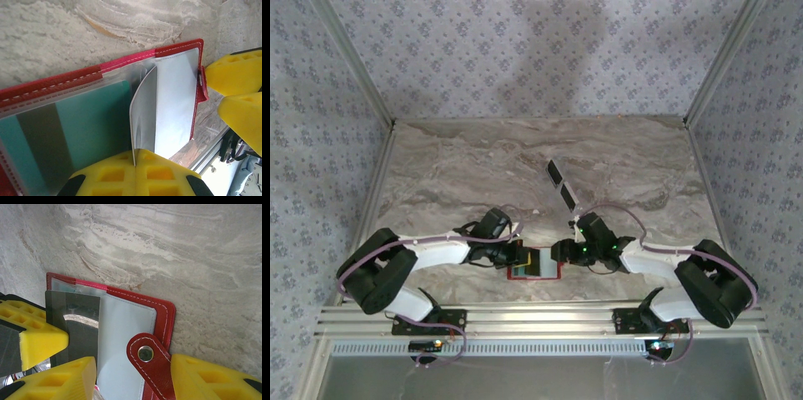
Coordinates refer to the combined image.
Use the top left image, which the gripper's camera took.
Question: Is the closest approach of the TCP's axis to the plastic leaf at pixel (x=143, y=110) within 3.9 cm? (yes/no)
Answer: yes

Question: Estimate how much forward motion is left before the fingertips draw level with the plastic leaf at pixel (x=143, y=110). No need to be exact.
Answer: around 2 cm

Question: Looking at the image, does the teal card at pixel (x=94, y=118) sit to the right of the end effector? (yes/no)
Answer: no

